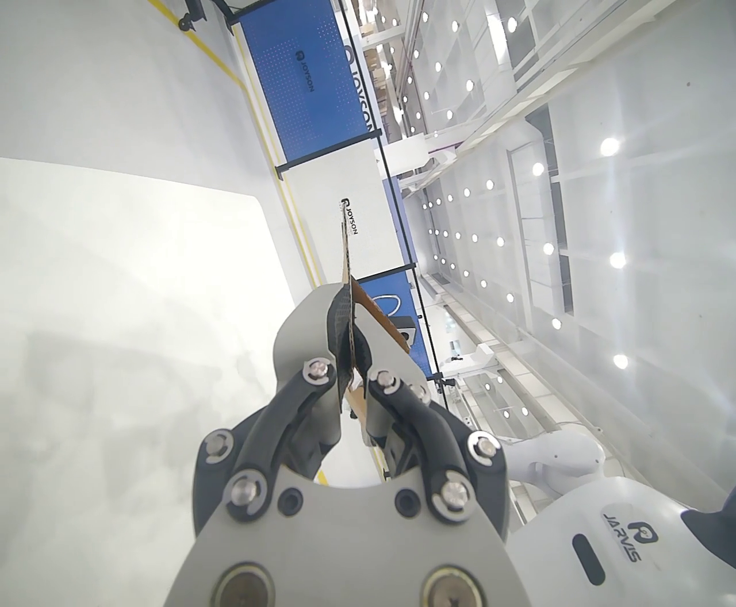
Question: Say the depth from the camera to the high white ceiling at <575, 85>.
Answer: It's 3.34 m away.

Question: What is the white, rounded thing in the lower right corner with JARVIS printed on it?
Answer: It looks like part of a robot's white body or casing.

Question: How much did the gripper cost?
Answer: The photo doesn't show the gripper's price, so I can't tell.

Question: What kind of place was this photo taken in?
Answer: A large, brightly lit indoor hall

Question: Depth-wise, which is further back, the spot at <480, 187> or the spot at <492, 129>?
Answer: Farther: the spot at <480, 187>

